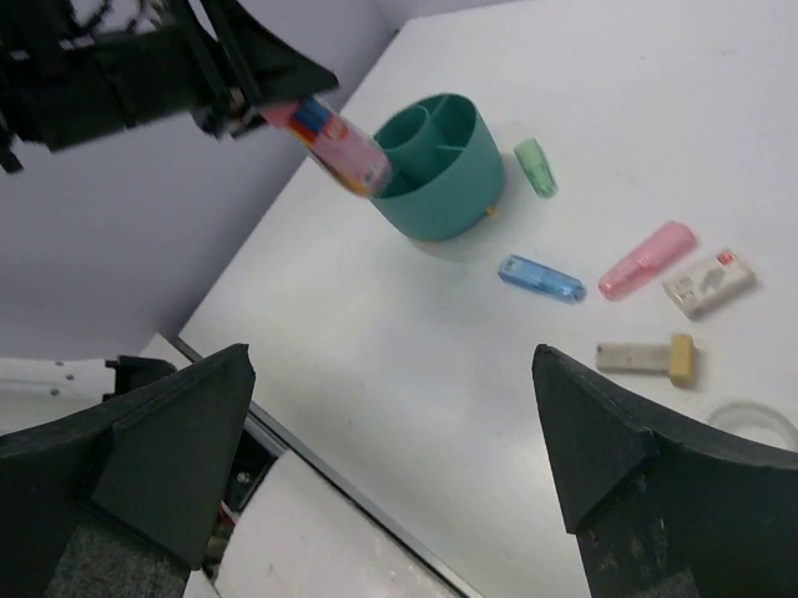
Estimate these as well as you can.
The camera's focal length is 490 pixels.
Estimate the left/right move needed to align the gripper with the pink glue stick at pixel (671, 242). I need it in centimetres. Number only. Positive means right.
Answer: 22.0
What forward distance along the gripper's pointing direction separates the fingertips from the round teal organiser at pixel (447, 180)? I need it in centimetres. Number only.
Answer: 30.5
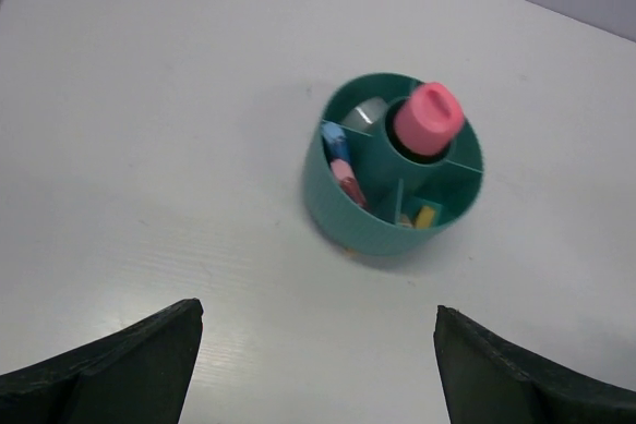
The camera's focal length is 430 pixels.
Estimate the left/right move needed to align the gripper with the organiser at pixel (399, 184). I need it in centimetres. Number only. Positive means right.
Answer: 5.8
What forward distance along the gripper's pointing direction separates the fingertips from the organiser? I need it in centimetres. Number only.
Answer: 18.5
